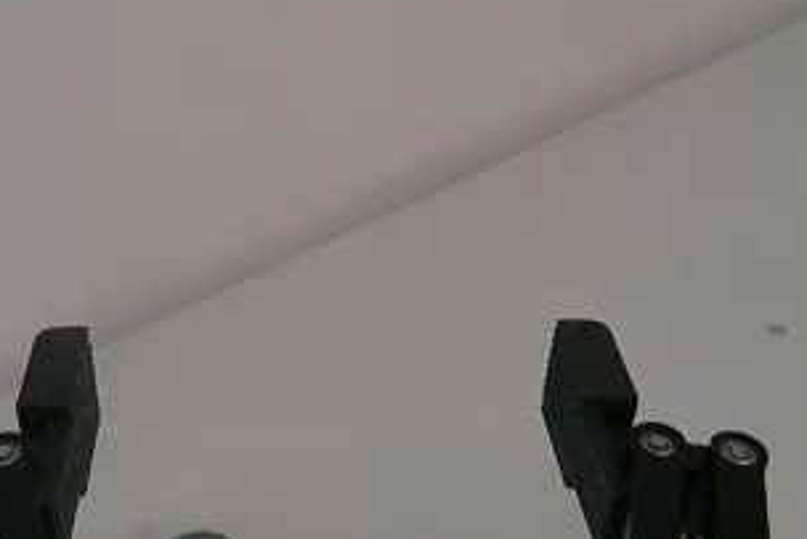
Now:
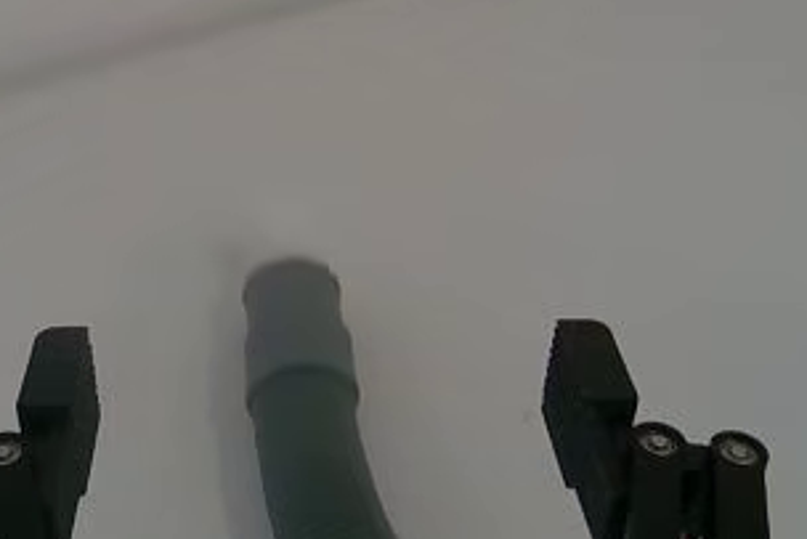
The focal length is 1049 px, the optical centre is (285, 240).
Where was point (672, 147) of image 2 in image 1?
[502, 378]
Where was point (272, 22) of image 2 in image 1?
[148, 329]
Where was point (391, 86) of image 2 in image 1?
[256, 368]
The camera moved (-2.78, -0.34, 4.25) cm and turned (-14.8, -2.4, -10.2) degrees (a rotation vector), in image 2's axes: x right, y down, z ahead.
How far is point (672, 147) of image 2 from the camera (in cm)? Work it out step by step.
Match in image 1: (502, 378)
Lens distortion: small
Corrected for the turn = (502, 378) rotated by (14.8, 2.4, 10.2) degrees = (543, 147)
Shift in x = 543 − 672 = -129 px
Pixels from centre = 543 − 285 = 258 px
Depth = (focal length × move right − pixels from centre × move ahead) / shift = (1049 × (-2.78) − 258 × 4.25) / (-129) = (-2916.22 − 1096.5) / (-129) = -4012.72 / (-129) = 31.1 cm
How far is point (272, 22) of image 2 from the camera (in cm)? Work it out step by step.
Match in image 1: (148, 329)
Lens distortion: small
Corrected for the turn = (148, 329) rotated by (14.8, 2.4, 10.2) degrees = (201, 35)
Shift in x = 201 − 272 = -71 px
Pixels from centre = 201 − 285 = -84 px
Depth = (focal length × move right − pixels from centre × move ahead) / shift = (1049 × (-2.78) − (-84) × 4.25) / (-71) = (-2916.22 − (-357)) / (-71) = -2559.22 / (-71) = 36.0 cm
